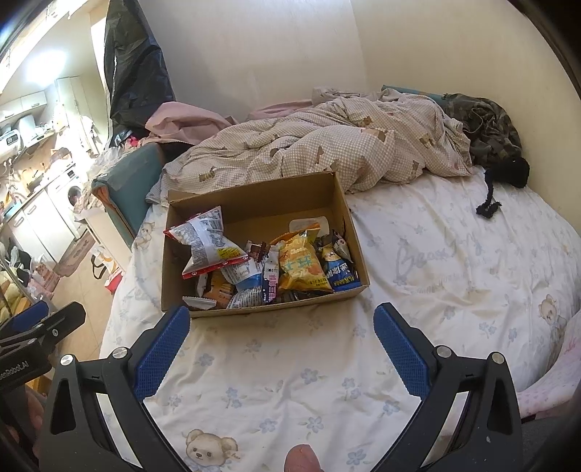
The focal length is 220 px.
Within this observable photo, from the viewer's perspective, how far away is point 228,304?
326mm

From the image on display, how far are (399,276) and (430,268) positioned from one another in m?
0.057

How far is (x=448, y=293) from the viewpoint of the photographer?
26.9 centimetres

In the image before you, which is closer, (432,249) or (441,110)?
(432,249)

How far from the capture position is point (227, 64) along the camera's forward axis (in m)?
1.241

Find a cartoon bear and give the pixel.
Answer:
[206,448]

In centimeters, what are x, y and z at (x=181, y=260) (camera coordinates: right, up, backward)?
(-17.0, -3.2, -35.4)

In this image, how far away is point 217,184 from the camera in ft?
2.259

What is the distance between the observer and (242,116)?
1.509m

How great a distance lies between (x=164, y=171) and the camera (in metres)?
0.805

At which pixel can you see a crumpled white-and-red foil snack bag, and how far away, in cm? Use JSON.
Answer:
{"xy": [204, 241], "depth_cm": 29.5}

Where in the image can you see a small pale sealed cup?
[322,226]

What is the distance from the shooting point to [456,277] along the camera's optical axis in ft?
0.925

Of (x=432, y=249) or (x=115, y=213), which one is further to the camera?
(x=115, y=213)

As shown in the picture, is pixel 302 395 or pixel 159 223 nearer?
pixel 302 395

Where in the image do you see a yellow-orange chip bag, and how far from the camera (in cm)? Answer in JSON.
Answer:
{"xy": [301, 269], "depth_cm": 28.6}

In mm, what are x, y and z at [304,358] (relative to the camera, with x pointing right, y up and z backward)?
(32, -158, -274)

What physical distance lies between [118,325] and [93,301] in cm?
115.2

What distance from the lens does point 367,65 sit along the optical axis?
128.7 centimetres

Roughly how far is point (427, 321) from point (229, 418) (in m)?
0.300

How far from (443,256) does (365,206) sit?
0.225 m
